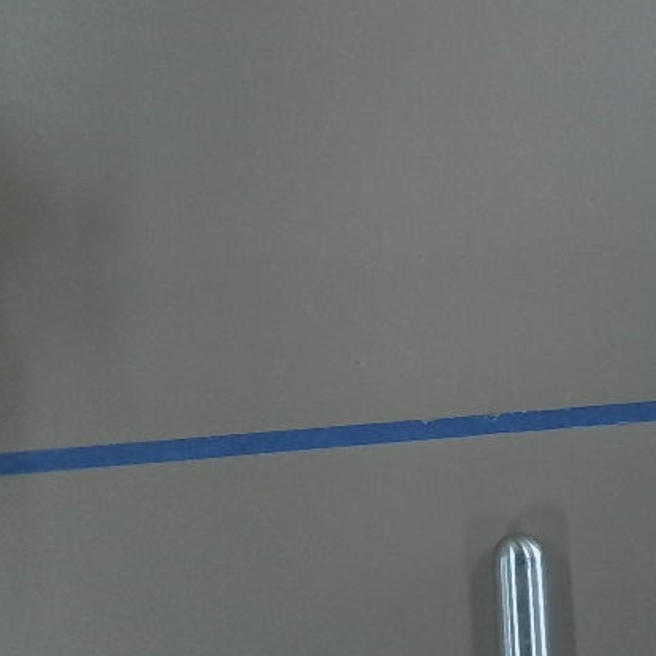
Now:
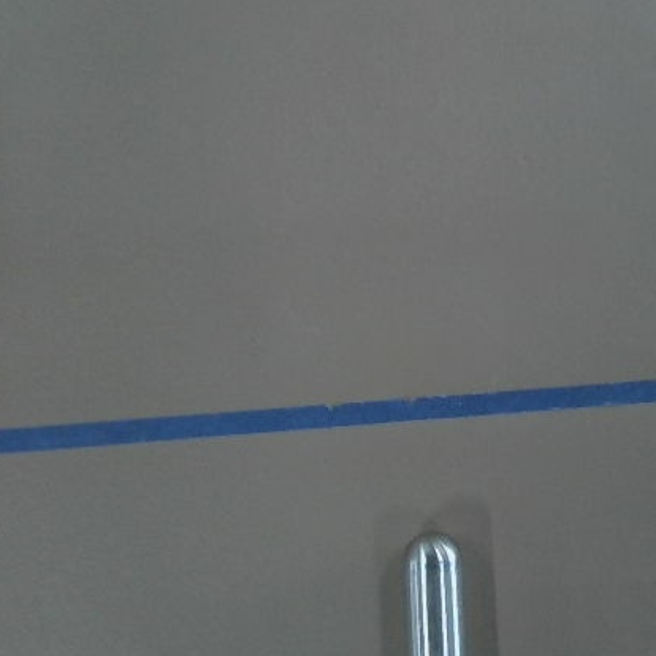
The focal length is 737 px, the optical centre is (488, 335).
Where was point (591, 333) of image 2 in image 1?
[653, 355]
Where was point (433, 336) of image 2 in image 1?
[514, 359]
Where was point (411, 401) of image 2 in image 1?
[495, 416]
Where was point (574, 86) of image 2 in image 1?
[634, 141]
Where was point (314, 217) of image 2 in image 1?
[411, 255]
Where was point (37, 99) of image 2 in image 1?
[173, 154]
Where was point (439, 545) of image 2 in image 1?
[526, 544]
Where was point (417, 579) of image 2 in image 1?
[507, 573]
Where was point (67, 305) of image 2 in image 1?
[196, 332]
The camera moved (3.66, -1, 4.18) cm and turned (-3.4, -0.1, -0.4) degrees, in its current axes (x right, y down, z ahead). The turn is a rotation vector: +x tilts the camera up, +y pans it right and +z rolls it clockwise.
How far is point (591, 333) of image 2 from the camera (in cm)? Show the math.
Match in image 1: (653, 355)
Lens distortion: small
With the camera's turn undone = (653, 355) rotated by (3.4, 0.1, 0.4) degrees = (654, 312)
Parallax in x = 654 - 591 = 63 px
Pixels from centre = 654 - 488 = 166 px
Depth = (focal length · move right - pixels from centre · move ahead) / parallax = (737 · 3.66 - 166 · 4.18) / 63 = (2697.42 - 693.88) / 63 = 2003.54 / 63 = 31.8 cm
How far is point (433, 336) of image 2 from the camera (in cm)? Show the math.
Match in image 1: (514, 359)
Lens distortion: small
With the camera's turn undone = (514, 359) rotated by (3.4, 0.1, 0.4) degrees = (515, 315)
Parallax in x = 515 - 433 = 82 px
Pixels from centre = 515 - 488 = 27 px
Depth = (focal length · move right - pixels from centre · move ahead) / parallax = (737 · 3.66 - 27 · 4.18) / 82 = (2697.42 - 112.86) / 82 = 2584.56 / 82 = 31.5 cm
